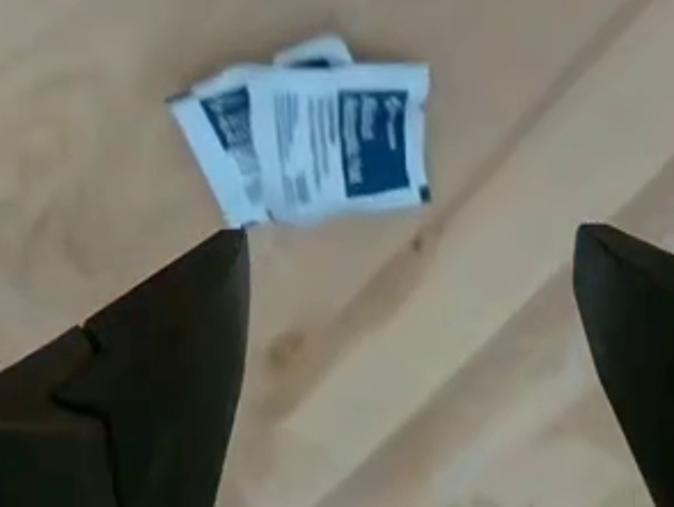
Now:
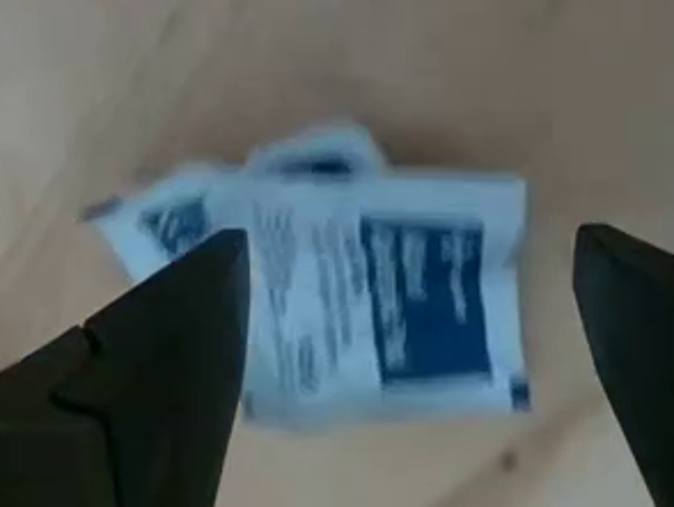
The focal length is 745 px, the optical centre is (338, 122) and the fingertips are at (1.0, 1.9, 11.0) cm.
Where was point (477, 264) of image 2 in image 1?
[403, 115]
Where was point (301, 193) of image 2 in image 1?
[302, 81]
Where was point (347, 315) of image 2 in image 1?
[326, 154]
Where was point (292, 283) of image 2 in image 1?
[293, 139]
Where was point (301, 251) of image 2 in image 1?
[300, 118]
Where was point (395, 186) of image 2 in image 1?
[357, 72]
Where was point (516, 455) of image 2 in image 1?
[422, 240]
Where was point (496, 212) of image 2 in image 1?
[414, 82]
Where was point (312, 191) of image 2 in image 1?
[309, 79]
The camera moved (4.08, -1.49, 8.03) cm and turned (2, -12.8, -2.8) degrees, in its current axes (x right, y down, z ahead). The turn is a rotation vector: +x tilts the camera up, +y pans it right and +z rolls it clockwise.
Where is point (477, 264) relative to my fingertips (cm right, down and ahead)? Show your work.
Same point in image 1: (403, 115)
Lens distortion: small
Without the rotation = (403, 115) rotated by (-2, 12.8, 2.8) degrees = (577, 149)
Disparity in y = 149 - 264 = -115 px
Pixels from centre = 149 - 122 = 27 px
Depth = (focal length * move down - pixels from centre * move ahead) / disparity = (745 * (-1.49) - 27 * 8.03) / (-115) = (-1110.05 - 216.81) / (-115) = -1326.86 / (-115) = 11.5 cm
Right of the camera = (x - centre x) * depth / focal length = (477 - 338) * 11.5 / 745 = 2.1 cm
Down from the camera = (y - centre y) * depth / focal length = (264 - 122) * 11.5 / 745 = 2.2 cm
Offset = (right, down, depth) - fingertips = (2.1, 2.2, 11.5) - (1.0, 1.9, 11.0) = (1.1, 0.3, 0.5) cm
Between the fingers? maybe
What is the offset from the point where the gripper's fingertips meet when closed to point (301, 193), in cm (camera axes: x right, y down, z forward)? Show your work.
Same point in image 1: (302, 81)
Lens distortion: small
Without the rotation = (302, 81) rotated by (-2, 12.8, 2.8) degrees = (471, 109)
Disparity in x = 471 - 301 = 170 px
Pixels from centre = 471 - 338 = 133 px
Depth = (focal length * move right - pixels from centre * move ahead) / disparity = (745 * 4.08 - 133 * 8.03) / 170 = (3039.6 - 1067.99) / 170 = 1971.61 / 170 = 11.6 cm
Right of the camera = (x - centre x) * depth / focal length = (301 - 338) * 11.6 / 745 = -0.6 cm
Down from the camera = (y - centre y) * depth / focal length = (193 - 122) * 11.6 / 745 = 1.1 cm
Offset = (right, down, depth) - fingertips = (-0.6, 1.1, 11.6) - (1.0, 1.9, 11.0) = (-1.6, -0.8, 0.6) cm
Between the fingers? maybe
